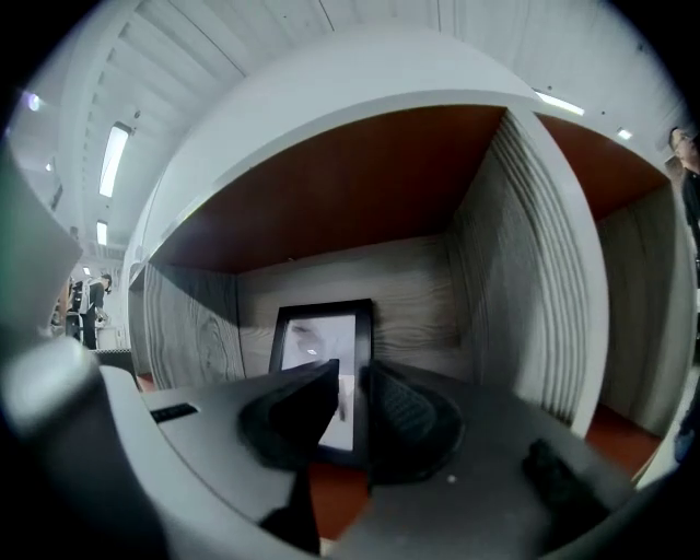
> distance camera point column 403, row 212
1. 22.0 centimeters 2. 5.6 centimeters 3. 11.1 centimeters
3
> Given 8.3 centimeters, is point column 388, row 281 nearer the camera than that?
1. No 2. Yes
1
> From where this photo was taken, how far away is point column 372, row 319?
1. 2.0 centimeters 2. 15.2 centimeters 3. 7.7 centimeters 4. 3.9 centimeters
2
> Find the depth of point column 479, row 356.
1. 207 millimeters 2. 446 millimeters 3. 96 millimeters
3
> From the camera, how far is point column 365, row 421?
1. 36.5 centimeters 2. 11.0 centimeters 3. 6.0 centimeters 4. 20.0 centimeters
2
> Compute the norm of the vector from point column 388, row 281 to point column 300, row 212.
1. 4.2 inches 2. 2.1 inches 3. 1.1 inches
1
